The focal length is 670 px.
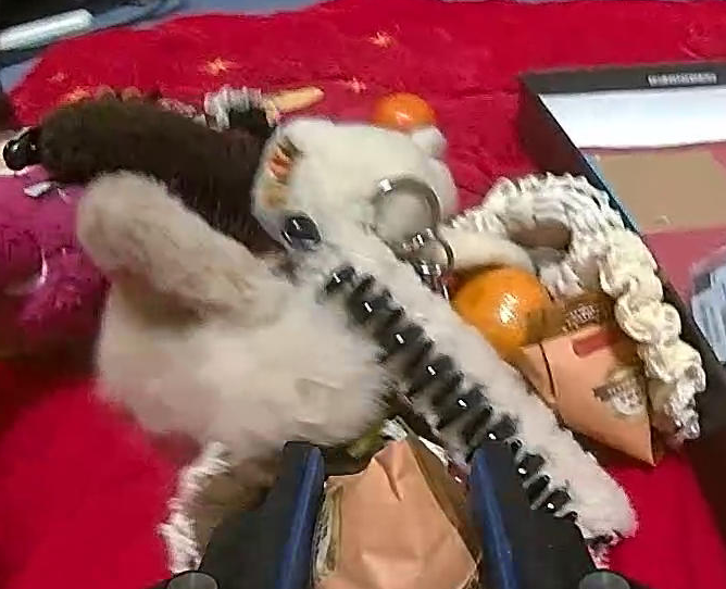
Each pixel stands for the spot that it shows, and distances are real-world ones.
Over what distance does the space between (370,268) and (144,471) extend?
3.92 inches

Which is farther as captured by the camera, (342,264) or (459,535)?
(342,264)

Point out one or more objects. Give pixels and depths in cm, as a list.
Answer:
- cream plush toy (246, 337): 16.1 cm
- brown triangular snack packet (392, 576): 9.1 cm
- black tray (670, 78): 35.4 cm

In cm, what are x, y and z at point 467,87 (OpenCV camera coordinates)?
(7.2, -14.3, 44.3)

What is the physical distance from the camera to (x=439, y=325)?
6.91 inches

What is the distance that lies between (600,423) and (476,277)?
7.8 centimetres

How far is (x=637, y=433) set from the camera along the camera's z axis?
0.585ft

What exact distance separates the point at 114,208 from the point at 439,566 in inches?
3.98

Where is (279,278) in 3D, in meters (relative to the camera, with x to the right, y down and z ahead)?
(-0.021, -0.004, 0.167)

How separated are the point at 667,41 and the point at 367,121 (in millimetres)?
279

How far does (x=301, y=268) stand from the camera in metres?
0.172

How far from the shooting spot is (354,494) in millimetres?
101

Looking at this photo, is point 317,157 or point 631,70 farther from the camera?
point 631,70

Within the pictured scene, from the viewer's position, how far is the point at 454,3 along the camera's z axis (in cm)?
56.8

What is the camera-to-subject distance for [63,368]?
0.242 m

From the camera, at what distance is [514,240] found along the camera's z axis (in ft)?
0.824

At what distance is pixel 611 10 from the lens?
1.784ft

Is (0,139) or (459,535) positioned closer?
(459,535)
